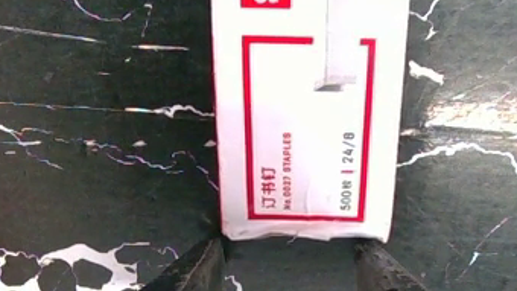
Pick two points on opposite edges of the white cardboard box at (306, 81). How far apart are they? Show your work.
Real size ≈ 3.8 cm
Opposite edges: (215, 81), (402, 83)
Size in the image = √((402 − 215)² + (83 − 81)²) = 187 px
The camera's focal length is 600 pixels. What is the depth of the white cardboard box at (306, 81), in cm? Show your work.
Distance from the camera = focal length × real size ÷ size in the image = 600 × 3.8 ÷ 187 = 12.2 cm
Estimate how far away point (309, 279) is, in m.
0.156
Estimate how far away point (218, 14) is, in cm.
11.6
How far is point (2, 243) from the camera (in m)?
0.157
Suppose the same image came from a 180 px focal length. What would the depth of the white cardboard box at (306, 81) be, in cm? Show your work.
Distance from the camera = focal length × real size ÷ size in the image = 180 × 3.8 ÷ 187 = 3.7 cm
